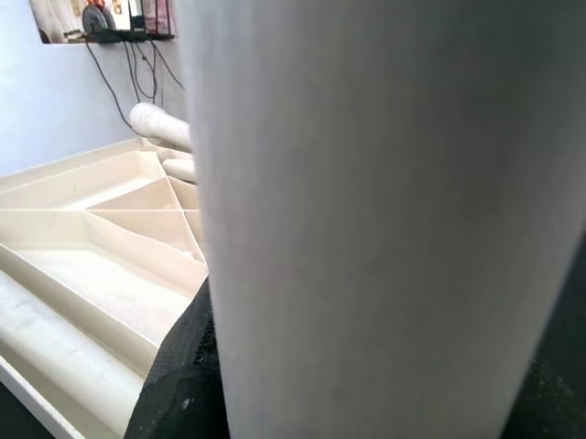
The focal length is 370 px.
What's the distance to the leg at (385,219) from the camera position?
A. 3 inches B. 2 inches
B
Distance of point (444,226) from the lens?
A. 1 inch B. 2 inches
B
How far would I have to move to get from point (142,397) to the leg at (385,219) in a straight line?
A. 2 inches B. 1 inch C. 3 inches
A
Which is at less depth: point (142,397) or point (476,53)?
A. point (476,53) B. point (142,397)
A
Estimate the distance between the camera and point (301,299).
2 inches
I'd like the distance from the camera to point (294,292).
2 inches
